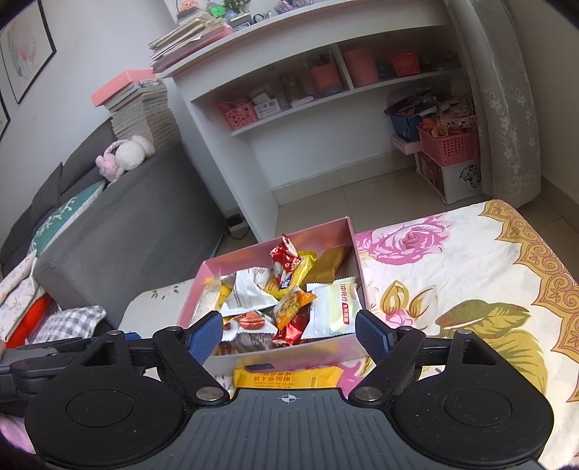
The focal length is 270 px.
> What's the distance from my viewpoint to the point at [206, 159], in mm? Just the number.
1137
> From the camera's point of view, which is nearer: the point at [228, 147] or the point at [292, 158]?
point at [228, 147]
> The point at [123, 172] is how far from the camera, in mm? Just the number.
779
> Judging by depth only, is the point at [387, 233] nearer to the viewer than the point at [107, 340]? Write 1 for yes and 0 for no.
0
